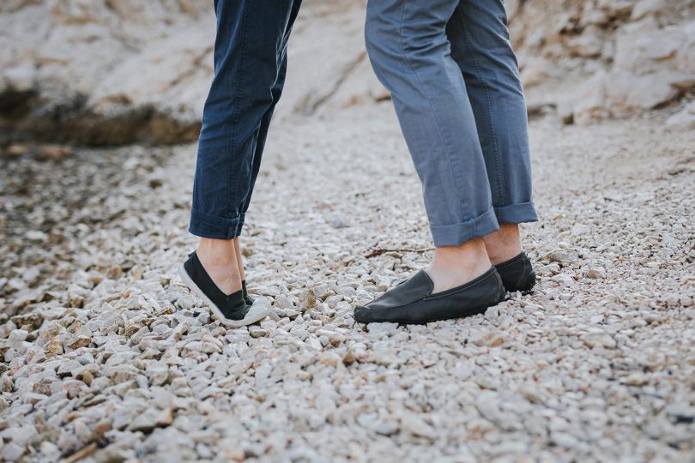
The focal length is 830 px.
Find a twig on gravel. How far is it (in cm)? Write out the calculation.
Pixel: (384, 251)
Edges: (365, 255), (433, 249)
Size in pixels = √((433 − 365)² + (255 − 249)²) = 68 px
Physical size ≈ 16.7 cm
Depth = focal length × physical size ÷ size in pixels = 830 × 16.7 ÷ 68 = 203.8 cm
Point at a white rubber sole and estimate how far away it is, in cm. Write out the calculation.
Pixel: (247, 320)
Edges: (178, 275), (259, 321)
Size in pixels = √((259 − 178)² + (321 − 275)²) = 93 px
Physical size ≈ 18.0 cm
Depth = focal length × physical size ÷ size in pixels = 830 × 18.0 ÷ 93 = 160.6 cm
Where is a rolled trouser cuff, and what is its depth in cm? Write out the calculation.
Pixel: (464, 230)
Edges: (433, 239), (496, 220)
Size in pixels = √((496 − 433)² + (239 − 220)²) = 66 px
Physical size ≈ 11.5 cm
Depth = focal length × physical size ÷ size in pixels = 830 × 11.5 ÷ 66 = 144.6 cm
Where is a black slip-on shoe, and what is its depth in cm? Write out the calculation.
Pixel: (431, 303)
Edges: (353, 314), (503, 290)
Size in pixels = √((503 − 353)² + (314 − 290)²) = 152 px
Physical size ≈ 27.6 cm
Depth = focal length × physical size ÷ size in pixels = 830 × 27.6 ÷ 152 = 150.7 cm
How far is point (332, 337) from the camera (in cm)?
153.0
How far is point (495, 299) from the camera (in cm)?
152.6
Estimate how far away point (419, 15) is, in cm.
142.3
